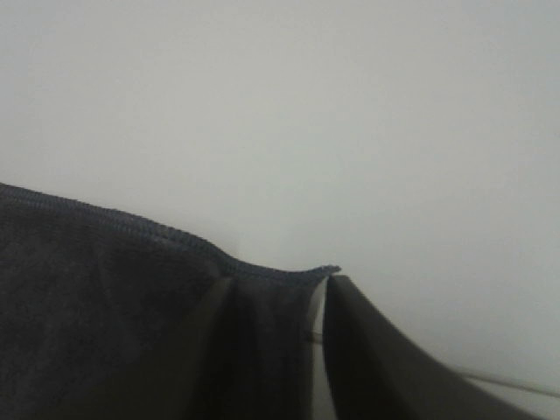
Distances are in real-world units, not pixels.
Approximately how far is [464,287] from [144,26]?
19.3 centimetres

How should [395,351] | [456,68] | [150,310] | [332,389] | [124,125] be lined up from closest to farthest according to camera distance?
[395,351]
[332,389]
[150,310]
[124,125]
[456,68]

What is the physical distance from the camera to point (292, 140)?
0.595ft

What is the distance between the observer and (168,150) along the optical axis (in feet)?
0.56

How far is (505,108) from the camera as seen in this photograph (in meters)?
0.21

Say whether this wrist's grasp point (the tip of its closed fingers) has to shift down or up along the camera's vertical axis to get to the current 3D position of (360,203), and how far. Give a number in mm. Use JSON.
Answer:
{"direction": "up", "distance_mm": 28}

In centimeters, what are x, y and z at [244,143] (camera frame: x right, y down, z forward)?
(-1.4, -2.1, 17.7)

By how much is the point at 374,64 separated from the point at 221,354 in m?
0.17

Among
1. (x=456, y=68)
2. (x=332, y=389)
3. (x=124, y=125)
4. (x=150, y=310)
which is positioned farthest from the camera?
(x=456, y=68)

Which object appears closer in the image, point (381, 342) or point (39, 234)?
point (381, 342)

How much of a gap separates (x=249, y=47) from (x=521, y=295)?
163 mm

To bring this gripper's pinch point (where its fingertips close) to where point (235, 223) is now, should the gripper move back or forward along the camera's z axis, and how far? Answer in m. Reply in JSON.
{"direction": "forward", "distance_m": 0.031}

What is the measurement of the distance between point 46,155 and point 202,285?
78 mm

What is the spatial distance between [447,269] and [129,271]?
0.351 ft

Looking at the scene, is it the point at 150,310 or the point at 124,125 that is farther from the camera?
the point at 124,125

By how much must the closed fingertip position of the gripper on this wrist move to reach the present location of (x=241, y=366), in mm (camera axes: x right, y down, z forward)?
(-12, 21, 13)

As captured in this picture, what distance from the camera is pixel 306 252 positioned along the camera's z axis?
14.6cm

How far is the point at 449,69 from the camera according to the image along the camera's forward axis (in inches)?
8.87

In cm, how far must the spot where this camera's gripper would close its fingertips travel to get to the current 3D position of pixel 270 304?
2.0

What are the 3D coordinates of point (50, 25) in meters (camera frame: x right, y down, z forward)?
(-0.114, -0.084, 0.220)

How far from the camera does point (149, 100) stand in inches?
7.48

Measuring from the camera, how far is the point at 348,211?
159mm

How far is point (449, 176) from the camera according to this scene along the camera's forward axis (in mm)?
175

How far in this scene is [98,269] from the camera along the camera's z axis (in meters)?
0.15

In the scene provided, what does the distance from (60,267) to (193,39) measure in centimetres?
12.9

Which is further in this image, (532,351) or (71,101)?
(71,101)

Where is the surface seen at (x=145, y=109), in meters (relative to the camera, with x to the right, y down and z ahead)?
(-0.057, -0.036, 0.185)
